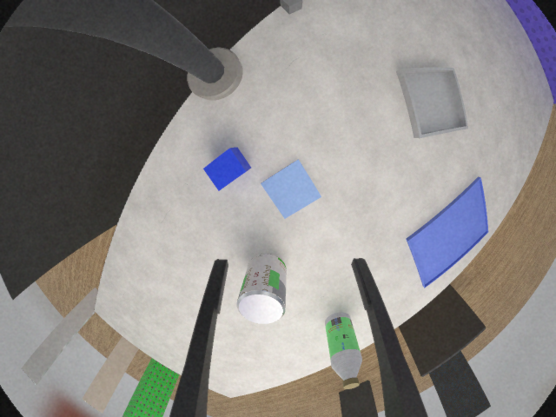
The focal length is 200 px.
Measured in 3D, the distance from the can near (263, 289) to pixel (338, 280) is 184 millimeters.
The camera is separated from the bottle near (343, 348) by 320 millimeters.
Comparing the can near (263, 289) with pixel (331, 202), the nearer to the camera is the can near (263, 289).
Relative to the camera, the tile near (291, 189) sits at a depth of 326 millimeters.
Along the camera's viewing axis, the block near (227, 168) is 279 millimeters out.
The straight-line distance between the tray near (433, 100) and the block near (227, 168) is 379 millimeters.
